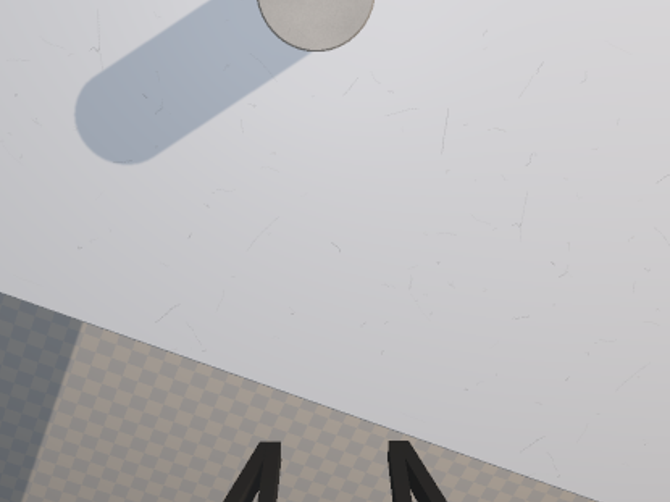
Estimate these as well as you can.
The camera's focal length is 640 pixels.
From where the picture was taken, pixel [71, 372] is about one hundred forty-eight centimetres away.
From the camera's viewpoint, the farther of pixel [133, 435] and pixel [312, 346] is pixel [133, 435].
The z-distance from the camera to pixel [336, 436] is one hundred fifty-seven centimetres.
